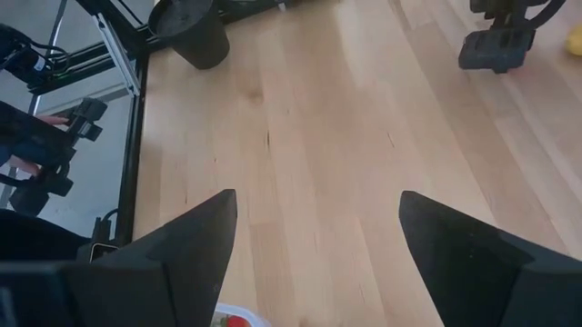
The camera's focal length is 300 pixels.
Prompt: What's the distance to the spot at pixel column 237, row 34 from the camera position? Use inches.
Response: 22.4 in

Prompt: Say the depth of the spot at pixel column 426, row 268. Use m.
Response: 0.090 m

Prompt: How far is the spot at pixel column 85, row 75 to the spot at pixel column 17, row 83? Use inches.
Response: 6.8 in

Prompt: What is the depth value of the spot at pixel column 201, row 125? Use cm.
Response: 49.2 cm

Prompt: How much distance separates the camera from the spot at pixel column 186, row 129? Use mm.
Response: 498 mm

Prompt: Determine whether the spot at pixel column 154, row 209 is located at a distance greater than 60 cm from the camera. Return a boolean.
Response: False

